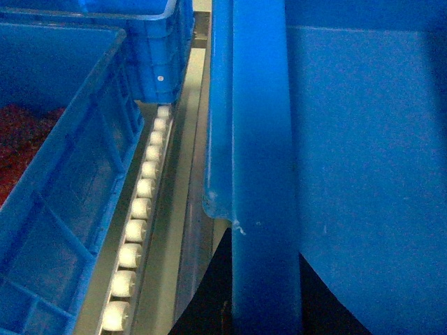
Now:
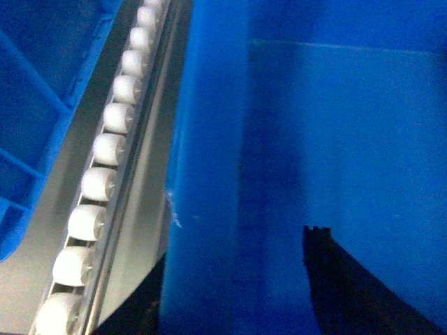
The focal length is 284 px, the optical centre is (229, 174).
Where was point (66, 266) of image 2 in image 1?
out of view
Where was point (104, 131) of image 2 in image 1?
[119, 269]
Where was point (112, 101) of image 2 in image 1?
[125, 243]
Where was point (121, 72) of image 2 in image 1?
[132, 218]
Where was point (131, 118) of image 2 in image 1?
[140, 256]
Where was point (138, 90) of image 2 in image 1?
[145, 232]
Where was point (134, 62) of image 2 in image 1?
[142, 210]
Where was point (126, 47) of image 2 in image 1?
[135, 196]
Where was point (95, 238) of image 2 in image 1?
out of view
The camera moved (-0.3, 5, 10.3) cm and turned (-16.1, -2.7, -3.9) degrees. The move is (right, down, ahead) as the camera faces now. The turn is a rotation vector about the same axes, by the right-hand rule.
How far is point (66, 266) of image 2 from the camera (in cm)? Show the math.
Same point in image 1: out of view, so can't triangulate
Estimated depth ≈ 21.8 cm
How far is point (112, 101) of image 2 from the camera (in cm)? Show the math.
Same point in image 1: (125, 243)
Lens distortion: small
Without the rotation = (125, 243) rotated by (16.1, 2.7, 3.9) degrees = (141, 155)
Shift in y = 155 - 101 = 54 px
Pixels from centre = 155 - 174 = -19 px
Depth = (focal length · move down - pixels from centre · move ahead) / shift = (284 · 5 - (-19) · 10.3) / 54 = (1420 - (-195.7)) / 54 = 1615.7 / 54 = 29.9 cm
